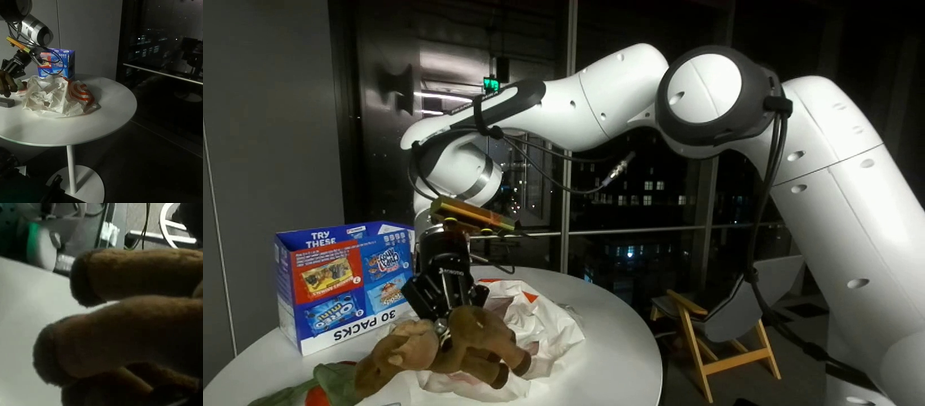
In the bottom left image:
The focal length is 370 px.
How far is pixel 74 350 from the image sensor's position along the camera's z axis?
12.2 cm

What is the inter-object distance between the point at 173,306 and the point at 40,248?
1.213ft

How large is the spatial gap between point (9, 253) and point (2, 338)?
207 millimetres

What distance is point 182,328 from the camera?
0.363 ft

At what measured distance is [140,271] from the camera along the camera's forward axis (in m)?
0.139

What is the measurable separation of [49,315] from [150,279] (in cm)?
22.0

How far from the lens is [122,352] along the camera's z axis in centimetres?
11.7

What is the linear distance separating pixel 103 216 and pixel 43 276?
0.235 metres

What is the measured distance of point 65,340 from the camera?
0.123m

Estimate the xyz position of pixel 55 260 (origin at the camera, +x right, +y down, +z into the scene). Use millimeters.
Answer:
(-56, -56, 497)

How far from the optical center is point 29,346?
327 mm

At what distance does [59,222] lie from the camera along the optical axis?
499 millimetres

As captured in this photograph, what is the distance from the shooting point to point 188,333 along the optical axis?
11.0 cm

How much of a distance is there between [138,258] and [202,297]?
33 mm

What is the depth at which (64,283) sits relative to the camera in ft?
1.209

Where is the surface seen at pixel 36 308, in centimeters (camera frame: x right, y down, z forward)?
(-5.5, 0.3, 34.8)

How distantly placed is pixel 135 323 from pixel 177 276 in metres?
0.030

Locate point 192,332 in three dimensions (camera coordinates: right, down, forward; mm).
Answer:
(28, 9, 110)
